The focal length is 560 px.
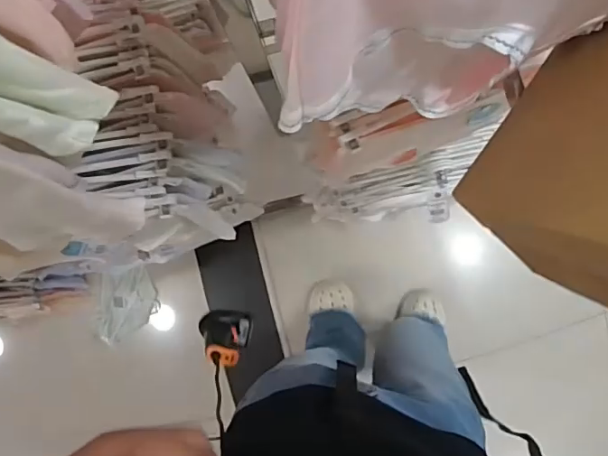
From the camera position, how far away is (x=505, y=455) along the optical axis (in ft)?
2.013

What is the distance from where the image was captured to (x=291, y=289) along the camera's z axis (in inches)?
50.36

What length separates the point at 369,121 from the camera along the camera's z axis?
1.467ft

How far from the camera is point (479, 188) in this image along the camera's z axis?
13.67 inches

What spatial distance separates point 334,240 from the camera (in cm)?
127.1

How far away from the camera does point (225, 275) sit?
4.094ft

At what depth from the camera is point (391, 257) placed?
1269 millimetres

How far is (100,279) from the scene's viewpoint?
1.278 meters

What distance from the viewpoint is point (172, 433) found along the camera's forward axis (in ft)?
1.326
